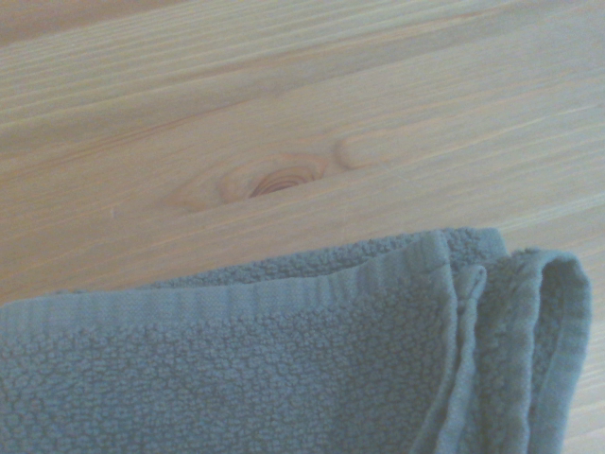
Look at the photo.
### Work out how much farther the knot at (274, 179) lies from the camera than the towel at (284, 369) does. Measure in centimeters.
3.9 centimeters

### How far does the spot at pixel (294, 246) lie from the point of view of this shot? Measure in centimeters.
24.3 centimeters

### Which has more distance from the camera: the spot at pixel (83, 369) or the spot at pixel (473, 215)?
the spot at pixel (473, 215)

